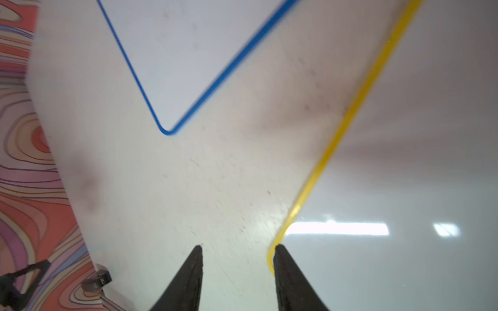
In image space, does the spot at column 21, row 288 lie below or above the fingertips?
Below
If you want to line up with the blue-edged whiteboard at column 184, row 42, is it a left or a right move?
Left
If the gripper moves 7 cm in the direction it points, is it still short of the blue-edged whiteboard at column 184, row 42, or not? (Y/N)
Y
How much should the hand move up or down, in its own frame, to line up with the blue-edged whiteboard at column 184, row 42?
10.5 cm up
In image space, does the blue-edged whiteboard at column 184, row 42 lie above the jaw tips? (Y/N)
Y
